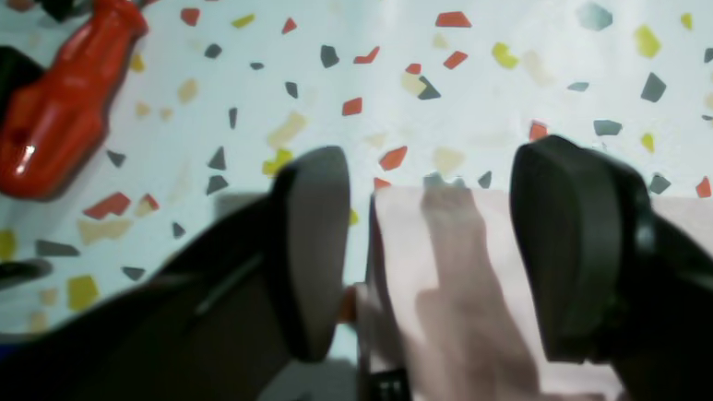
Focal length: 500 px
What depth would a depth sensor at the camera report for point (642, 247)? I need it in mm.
69 mm

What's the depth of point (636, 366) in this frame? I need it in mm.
75 mm

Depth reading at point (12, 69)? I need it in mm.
216 mm

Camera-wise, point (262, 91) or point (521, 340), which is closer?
point (521, 340)

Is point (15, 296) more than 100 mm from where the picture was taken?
yes

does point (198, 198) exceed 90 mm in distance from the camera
yes

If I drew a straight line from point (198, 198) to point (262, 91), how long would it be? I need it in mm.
50 mm

